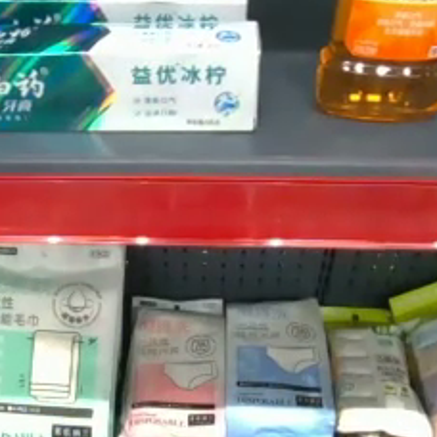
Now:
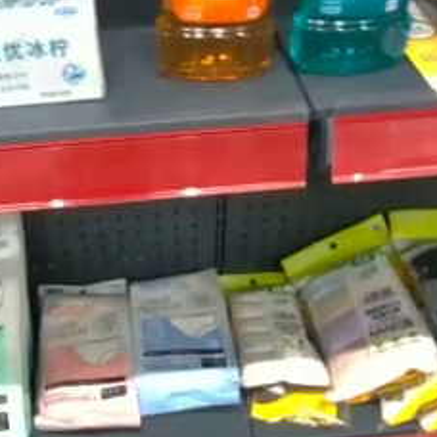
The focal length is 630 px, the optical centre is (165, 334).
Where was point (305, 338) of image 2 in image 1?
[409, 386]
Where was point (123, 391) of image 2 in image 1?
[211, 420]
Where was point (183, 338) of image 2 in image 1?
[278, 371]
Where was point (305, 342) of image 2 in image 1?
[408, 391]
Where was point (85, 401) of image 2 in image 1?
[170, 425]
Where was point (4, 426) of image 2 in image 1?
out of view
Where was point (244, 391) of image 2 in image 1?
[338, 436]
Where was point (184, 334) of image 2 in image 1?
[281, 367]
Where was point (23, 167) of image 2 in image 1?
[163, 200]
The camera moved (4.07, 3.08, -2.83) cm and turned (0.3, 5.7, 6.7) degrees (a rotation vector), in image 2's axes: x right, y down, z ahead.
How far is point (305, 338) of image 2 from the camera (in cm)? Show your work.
In image 1: (409, 386)
Lens distortion: small
Without the rotation = (409, 386) rotated by (-0.3, -5.7, -6.7) degrees = (344, 363)
Disparity in x = 344 - 305 = 39 px
Pixels from centre = 344 - 165 = 179 px
Depth = (focal length * move right - pixels from centre * move ahead) / disparity = (630 * 4.07 - 179 * (-2.83)) / 39 = (2564.1 - (-506.57)) / 39 = 3070.67 / 39 = 78.7 cm
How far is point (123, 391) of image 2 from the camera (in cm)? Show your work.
In image 1: (211, 420)
Lens distortion: small
Without the rotation = (211, 420) rotated by (-0.3, -5.7, -6.7) degrees = (158, 421)
Disparity in x = 158 - 123 = 35 px
Pixels from centre = 158 - 165 = -7 px
Depth = (focal length * move right - pixels from centre * move ahead) / disparity = (630 * 4.07 - (-7) * (-2.83)) / 35 = (2564.1 - 19.81) / 35 = 2544.29 / 35 = 72.7 cm
